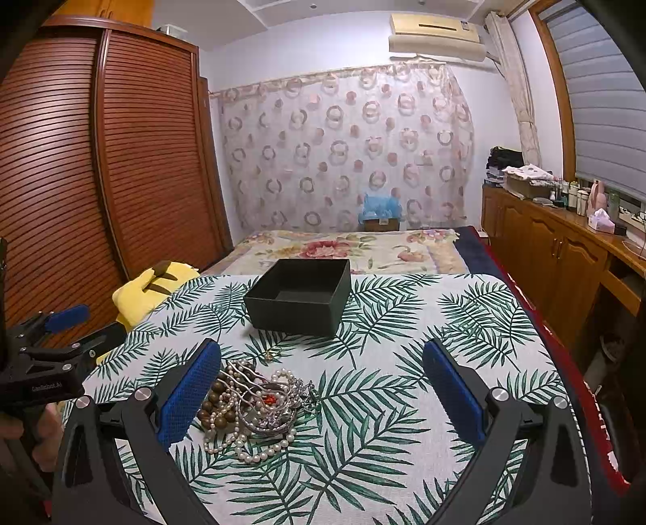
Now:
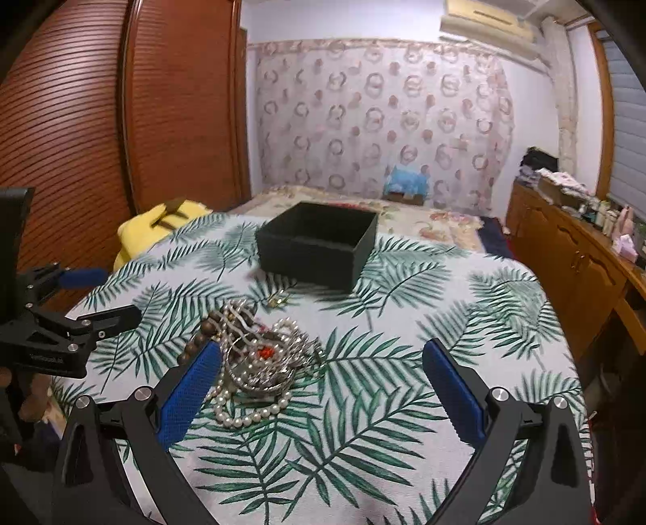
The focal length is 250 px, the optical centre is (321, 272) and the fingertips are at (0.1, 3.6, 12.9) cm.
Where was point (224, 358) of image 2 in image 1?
[236, 408]
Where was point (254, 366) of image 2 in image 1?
[262, 412]
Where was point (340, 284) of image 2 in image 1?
[323, 332]
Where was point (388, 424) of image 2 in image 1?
[378, 441]
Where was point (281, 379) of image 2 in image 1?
[285, 419]
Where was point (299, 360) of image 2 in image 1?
[298, 402]
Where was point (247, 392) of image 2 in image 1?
[260, 434]
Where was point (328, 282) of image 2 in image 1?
[312, 332]
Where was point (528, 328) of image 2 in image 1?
[501, 336]
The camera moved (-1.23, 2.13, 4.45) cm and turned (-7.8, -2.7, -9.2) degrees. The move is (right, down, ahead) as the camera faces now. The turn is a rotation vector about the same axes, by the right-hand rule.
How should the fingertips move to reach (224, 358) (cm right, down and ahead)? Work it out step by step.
Match in image 1: (236, 408)
Lens distortion: too large to triangulate
Depth ≈ 19.2 cm
Right of the camera ≈ -8.3 cm
Down from the camera ≈ 7.3 cm
From the fingertips = (right, down, depth) − fingertips = (-8.3, 7.3, 19.2) − (0.1, 3.6, 12.9) = (-8.4, 3.7, 6.3) cm
Between the fingers? no
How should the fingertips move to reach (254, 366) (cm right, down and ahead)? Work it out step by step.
Match in image 1: (262, 412)
Lens distortion: too large to triangulate
Depth ≈ 18.6 cm
Right of the camera ≈ -5.4 cm
Down from the camera ≈ 7.6 cm
From the fingertips = (right, down, depth) − fingertips = (-5.4, 7.6, 18.6) − (0.1, 3.6, 12.9) = (-5.5, 4.0, 5.7) cm
Between the fingers? no
